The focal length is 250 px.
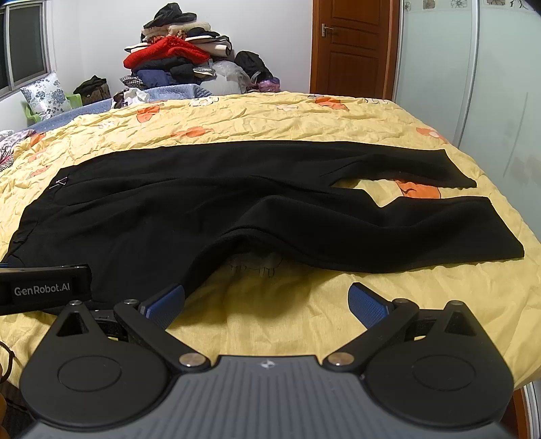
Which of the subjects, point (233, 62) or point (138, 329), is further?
point (233, 62)

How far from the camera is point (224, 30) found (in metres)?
1.893

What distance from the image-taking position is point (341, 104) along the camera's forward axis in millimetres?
694

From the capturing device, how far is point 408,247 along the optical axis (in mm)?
224

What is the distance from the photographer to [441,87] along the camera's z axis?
0.793 metres

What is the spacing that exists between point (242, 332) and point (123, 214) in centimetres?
20.0

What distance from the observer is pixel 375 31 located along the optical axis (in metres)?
1.803

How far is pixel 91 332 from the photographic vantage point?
0.057m

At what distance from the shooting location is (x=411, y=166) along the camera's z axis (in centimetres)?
35.8

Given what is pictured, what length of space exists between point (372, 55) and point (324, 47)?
515mm

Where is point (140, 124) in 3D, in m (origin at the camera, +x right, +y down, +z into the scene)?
(-0.371, -0.300, 0.618)

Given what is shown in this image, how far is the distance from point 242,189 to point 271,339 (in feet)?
0.595

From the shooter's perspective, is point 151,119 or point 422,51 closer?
point 151,119

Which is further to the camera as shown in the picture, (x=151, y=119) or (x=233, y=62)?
(x=233, y=62)

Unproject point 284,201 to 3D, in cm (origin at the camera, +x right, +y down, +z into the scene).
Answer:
(1.3, -2.2, 20.6)

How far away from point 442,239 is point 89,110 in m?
1.419

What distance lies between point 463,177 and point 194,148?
50.0 centimetres

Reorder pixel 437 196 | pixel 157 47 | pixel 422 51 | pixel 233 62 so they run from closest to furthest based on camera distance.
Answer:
pixel 437 196
pixel 422 51
pixel 157 47
pixel 233 62

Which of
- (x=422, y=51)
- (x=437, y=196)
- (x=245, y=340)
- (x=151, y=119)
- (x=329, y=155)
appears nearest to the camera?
(x=245, y=340)

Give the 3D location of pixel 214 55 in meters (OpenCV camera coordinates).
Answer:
(-0.476, -1.513, 1.798)

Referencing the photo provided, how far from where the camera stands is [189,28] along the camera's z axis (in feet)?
5.322

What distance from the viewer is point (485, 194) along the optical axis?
0.324m

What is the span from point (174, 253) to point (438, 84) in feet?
4.021
